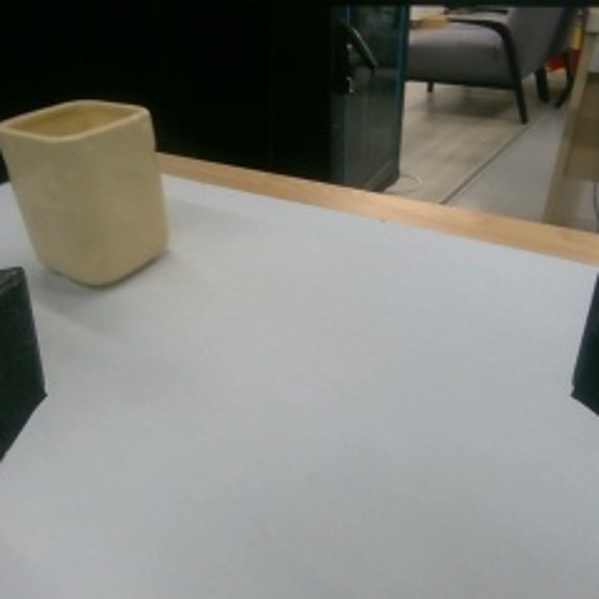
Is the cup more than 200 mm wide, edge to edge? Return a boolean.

false

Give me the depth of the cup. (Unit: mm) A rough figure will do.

approximately 348 mm

